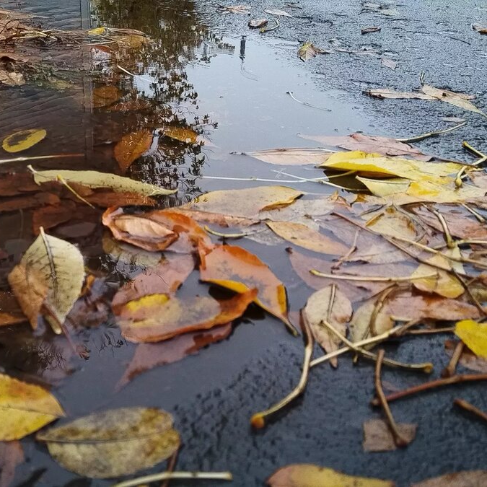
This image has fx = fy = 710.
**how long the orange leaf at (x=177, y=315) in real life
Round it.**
End to end, the orange leaf at (x=177, y=315) spans about 3 in.

